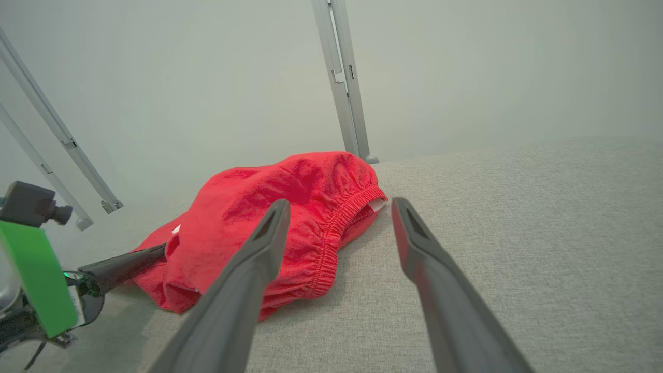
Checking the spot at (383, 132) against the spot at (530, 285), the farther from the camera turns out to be the spot at (383, 132).
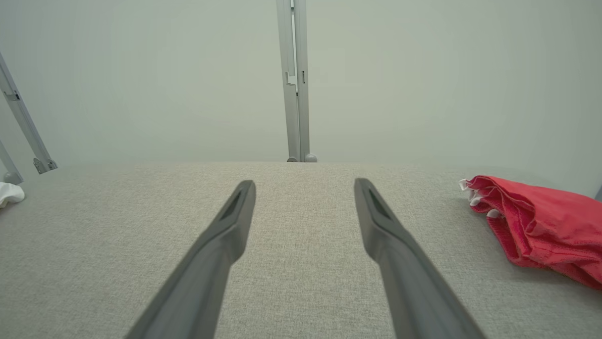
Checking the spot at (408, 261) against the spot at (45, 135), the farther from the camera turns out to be the spot at (45, 135).
